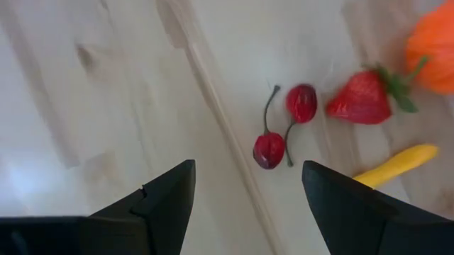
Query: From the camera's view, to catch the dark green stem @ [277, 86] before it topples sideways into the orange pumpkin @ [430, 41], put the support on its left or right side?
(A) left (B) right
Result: (B)
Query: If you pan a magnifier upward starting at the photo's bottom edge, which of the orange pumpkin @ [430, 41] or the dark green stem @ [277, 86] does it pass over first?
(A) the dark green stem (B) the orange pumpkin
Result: (A)
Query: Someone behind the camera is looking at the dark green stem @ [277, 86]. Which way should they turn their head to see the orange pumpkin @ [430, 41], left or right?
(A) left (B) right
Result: (B)
